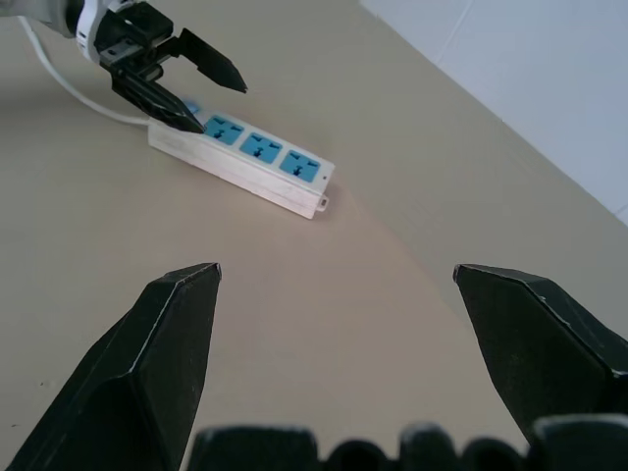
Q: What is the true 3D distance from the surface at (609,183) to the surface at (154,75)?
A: 62.7 centimeters
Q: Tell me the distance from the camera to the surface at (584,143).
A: 58.0 centimeters
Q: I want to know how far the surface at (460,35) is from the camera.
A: 67.7 centimeters
